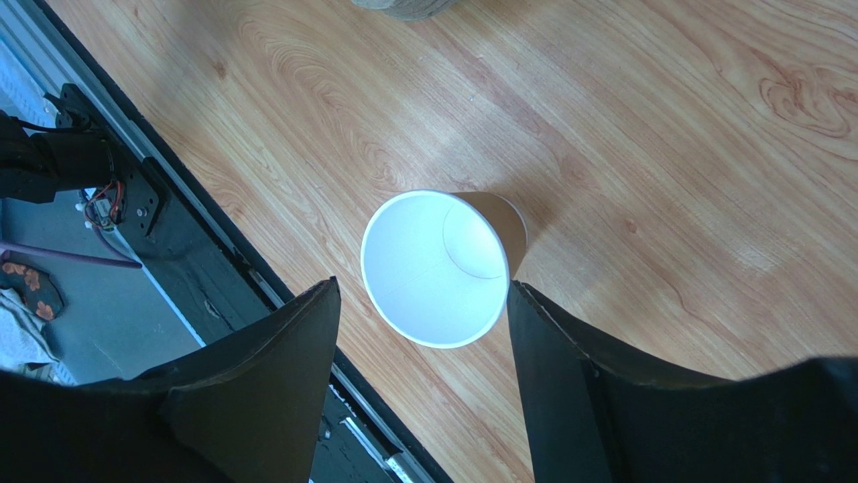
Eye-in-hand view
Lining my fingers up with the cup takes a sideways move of 0.017m to the right.
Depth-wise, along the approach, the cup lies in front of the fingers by 0.124m.
